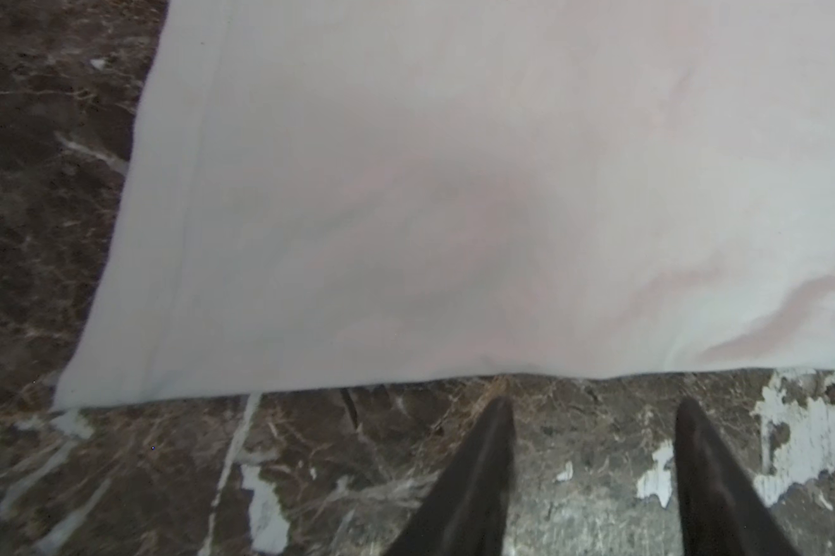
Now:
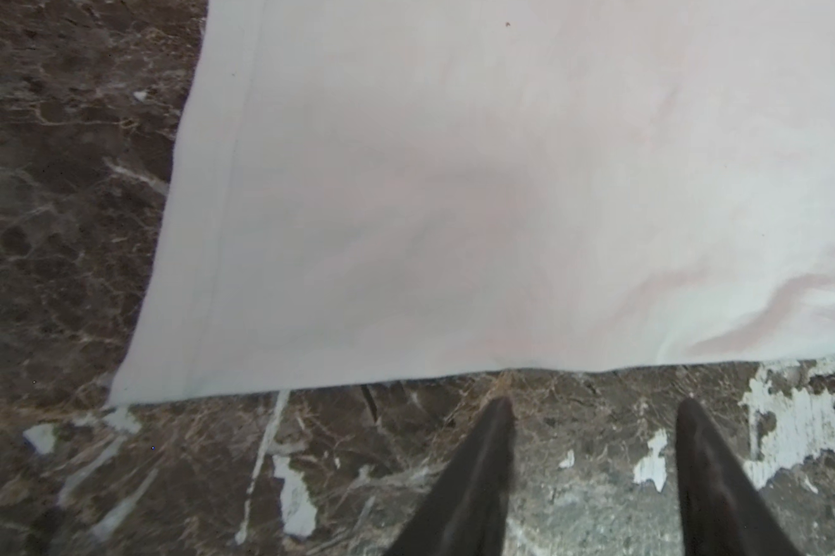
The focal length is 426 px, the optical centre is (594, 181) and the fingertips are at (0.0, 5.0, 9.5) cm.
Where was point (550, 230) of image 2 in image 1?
[550, 225]
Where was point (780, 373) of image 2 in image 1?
[795, 381]
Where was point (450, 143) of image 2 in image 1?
[441, 128]
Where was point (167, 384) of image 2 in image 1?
[122, 385]
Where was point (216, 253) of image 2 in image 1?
[179, 240]
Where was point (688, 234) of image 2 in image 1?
[699, 231]
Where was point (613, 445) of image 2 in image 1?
[615, 457]
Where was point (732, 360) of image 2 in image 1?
[744, 367]
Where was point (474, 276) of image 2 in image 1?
[466, 272]
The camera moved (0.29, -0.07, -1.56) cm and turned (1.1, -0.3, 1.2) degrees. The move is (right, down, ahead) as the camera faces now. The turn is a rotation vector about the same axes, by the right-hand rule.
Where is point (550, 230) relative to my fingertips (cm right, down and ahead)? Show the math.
Match in image 1: (550, 225)
Lens distortion: small
Without the rotation = (550, 225) rotated by (-1.1, 0.3, -1.2) degrees = (553, 234)
Shift in y = 234 - 230 = 4 px, too small to triangulate
Depth by eye ~ 18.7 cm
Right of the camera = (x - centre x) * depth / focal length = (550 - 594) * 18.7 / 426 = -1.9 cm
Down from the camera = (y - centre y) * depth / focal length = (230 - 181) * 18.7 / 426 = 2.2 cm
From the fingertips = (right, down, depth) - fingertips = (-1.9, 2.2, 18.7) - (0.0, 5.0, 9.5) = (-1.9, -2.8, 9.2) cm
Between the fingers? no
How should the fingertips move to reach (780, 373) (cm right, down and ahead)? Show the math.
Match in image 1: (795, 381)
Lens distortion: small
Without the rotation = (795, 381) rotated by (-1.1, 0.3, -1.2) degrees = (804, 387)
Shift in x = 804 - 780 = 24 px
Pixels from centre = 804 - 594 = 210 px
Depth = (focal length * move right - pixels from centre * move ahead) / shift = (426 * 0.29 - 210 * (-1.56)) / 24 = (123.54 - (-327.6)) / 24 = 451.14 / 24 = 18.8 cm
Right of the camera ~ 8.2 cm
Down from the camera ~ 8.0 cm
From the fingertips = (right, down, depth) - fingertips = (8.2, 8.0, 18.8) - (0.0, 5.0, 9.5) = (8.2, 3.0, 9.3) cm
Between the fingers? no
